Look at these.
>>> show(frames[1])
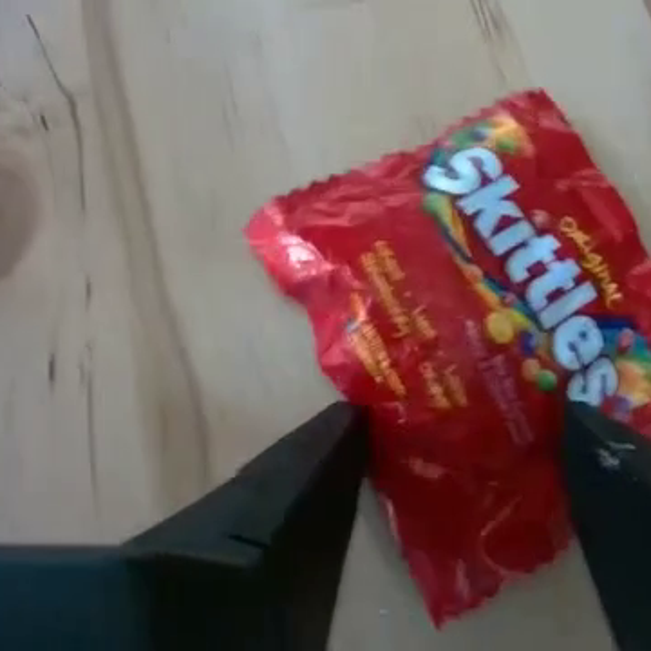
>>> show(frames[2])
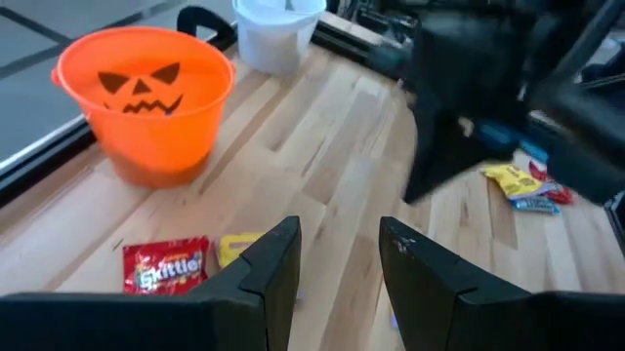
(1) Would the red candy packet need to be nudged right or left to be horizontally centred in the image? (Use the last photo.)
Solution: right
